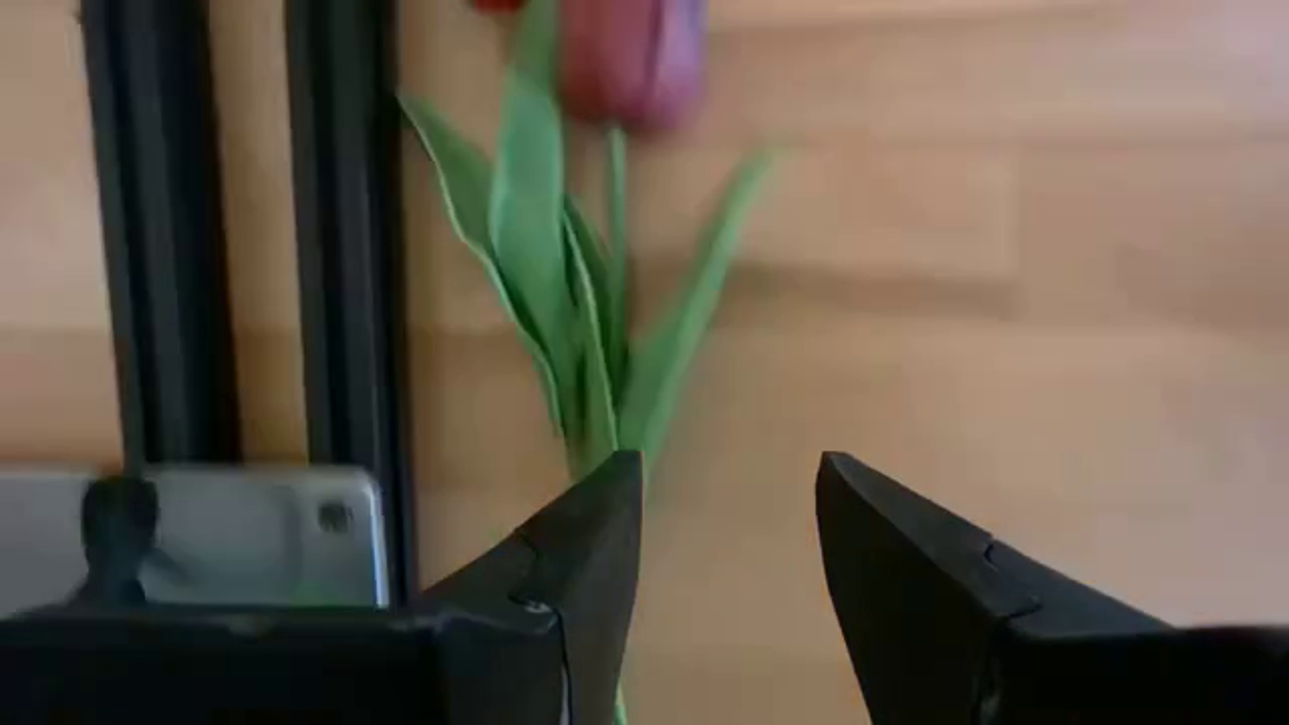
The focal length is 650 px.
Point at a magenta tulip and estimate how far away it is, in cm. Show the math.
Location: (631, 49)
Opposite edges: (562, 68), (701, 68)
Size in the image = 701 - 562 = 139 px
Physical size ≈ 3.3 cm
Distance from the camera = focal length · physical size / size in the image = 650 · 3.3 / 139 = 15.4 cm
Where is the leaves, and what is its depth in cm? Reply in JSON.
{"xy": [587, 345], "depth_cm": 17.0}
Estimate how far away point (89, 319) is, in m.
0.190
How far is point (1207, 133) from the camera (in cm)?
15.7
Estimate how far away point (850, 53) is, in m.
0.161
